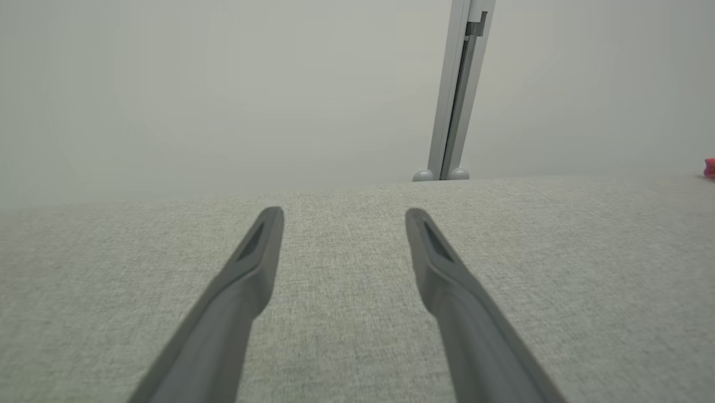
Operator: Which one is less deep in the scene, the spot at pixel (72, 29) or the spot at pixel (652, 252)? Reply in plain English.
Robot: The nearer to the camera, of the spot at pixel (72, 29) and the spot at pixel (652, 252), is the spot at pixel (652, 252).
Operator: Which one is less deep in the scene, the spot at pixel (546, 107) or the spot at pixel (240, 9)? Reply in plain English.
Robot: The nearer to the camera, of the spot at pixel (546, 107) and the spot at pixel (240, 9), is the spot at pixel (240, 9).
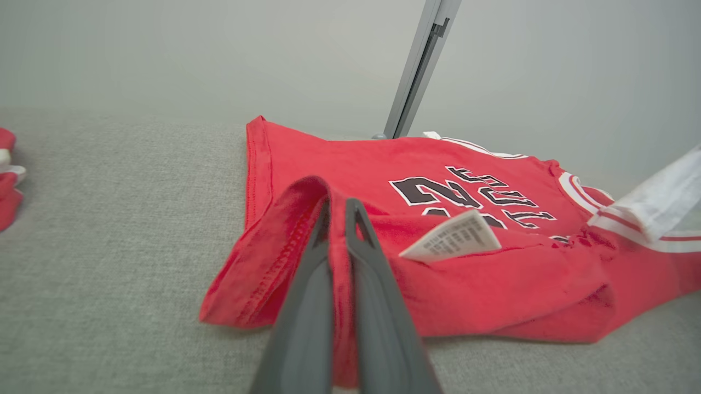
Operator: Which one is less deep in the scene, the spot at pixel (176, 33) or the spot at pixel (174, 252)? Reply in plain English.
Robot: The nearer to the camera, of the spot at pixel (176, 33) and the spot at pixel (174, 252), is the spot at pixel (174, 252).
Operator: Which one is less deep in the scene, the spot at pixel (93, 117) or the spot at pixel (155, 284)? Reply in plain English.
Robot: The nearer to the camera, of the spot at pixel (93, 117) and the spot at pixel (155, 284), is the spot at pixel (155, 284).
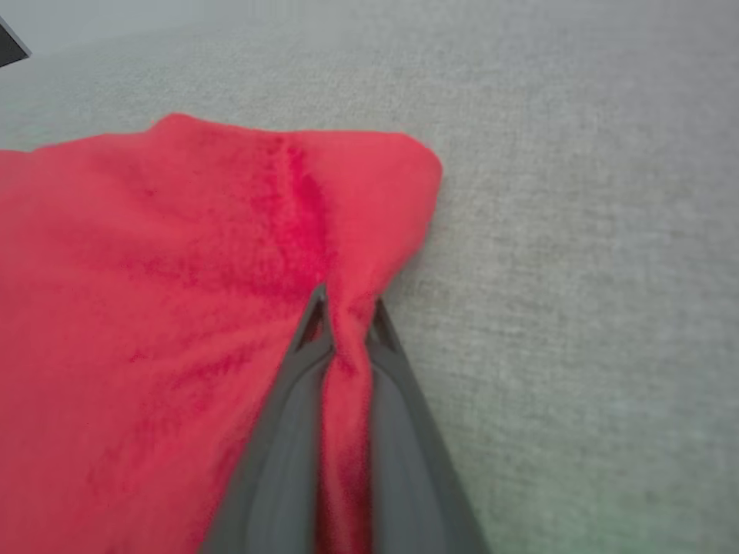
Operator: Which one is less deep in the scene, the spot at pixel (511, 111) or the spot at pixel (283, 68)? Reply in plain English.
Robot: The nearer to the camera, of the spot at pixel (511, 111) and the spot at pixel (283, 68), is the spot at pixel (511, 111).
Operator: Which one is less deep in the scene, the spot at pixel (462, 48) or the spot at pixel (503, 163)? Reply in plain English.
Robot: The nearer to the camera, of the spot at pixel (462, 48) and the spot at pixel (503, 163), is the spot at pixel (503, 163).
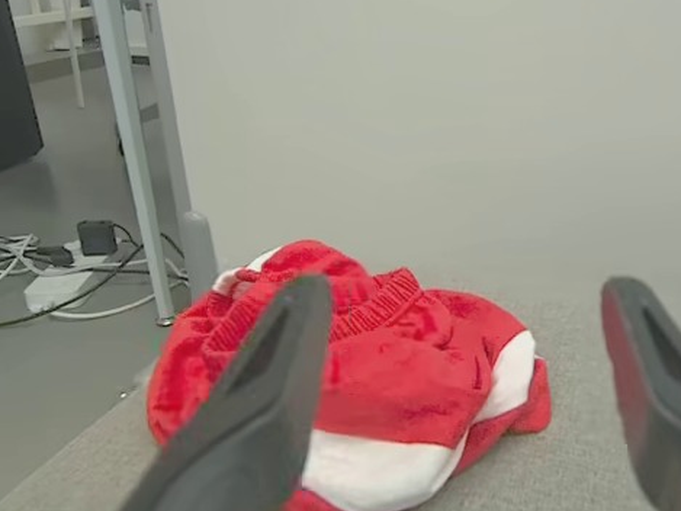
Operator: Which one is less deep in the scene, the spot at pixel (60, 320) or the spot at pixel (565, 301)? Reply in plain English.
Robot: The nearer to the camera, of the spot at pixel (60, 320) and the spot at pixel (565, 301), is the spot at pixel (565, 301).
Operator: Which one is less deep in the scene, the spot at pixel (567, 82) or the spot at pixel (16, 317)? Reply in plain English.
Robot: The nearer to the camera, of the spot at pixel (567, 82) and the spot at pixel (16, 317), is the spot at pixel (567, 82).
